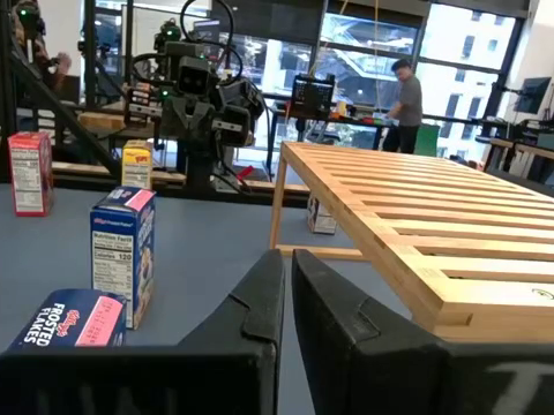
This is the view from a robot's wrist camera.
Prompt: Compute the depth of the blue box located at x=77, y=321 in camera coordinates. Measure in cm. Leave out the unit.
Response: 17.9

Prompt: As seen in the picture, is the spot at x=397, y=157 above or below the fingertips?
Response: above

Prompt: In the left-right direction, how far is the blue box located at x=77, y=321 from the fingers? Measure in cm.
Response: left by 9.5

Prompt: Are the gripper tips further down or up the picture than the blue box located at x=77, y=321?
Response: up

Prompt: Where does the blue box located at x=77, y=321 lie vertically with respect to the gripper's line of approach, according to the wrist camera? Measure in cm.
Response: down by 5.8

